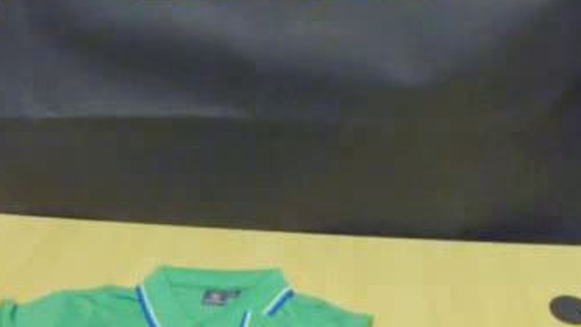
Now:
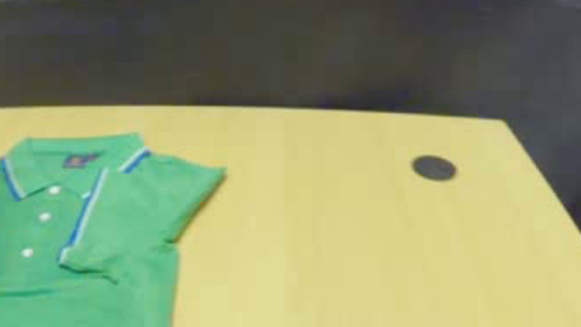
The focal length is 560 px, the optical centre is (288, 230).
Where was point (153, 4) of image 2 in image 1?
[294, 129]
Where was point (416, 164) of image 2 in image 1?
[554, 305]
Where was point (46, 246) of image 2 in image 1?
out of view
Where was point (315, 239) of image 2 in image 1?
out of view
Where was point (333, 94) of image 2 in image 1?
[472, 223]
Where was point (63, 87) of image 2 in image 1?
[195, 206]
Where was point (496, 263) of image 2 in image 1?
out of view
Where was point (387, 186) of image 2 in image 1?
out of view
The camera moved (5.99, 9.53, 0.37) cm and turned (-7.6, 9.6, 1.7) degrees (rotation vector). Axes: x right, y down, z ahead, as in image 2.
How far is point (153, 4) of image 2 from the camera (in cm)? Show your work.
Same point in image 1: (294, 129)
Lens distortion: too large to triangulate
Depth by eye ≈ 63.8 cm
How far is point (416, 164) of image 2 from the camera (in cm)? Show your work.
Same point in image 1: (554, 305)
Lens distortion: too large to triangulate
Depth by eye ≈ 63.4 cm
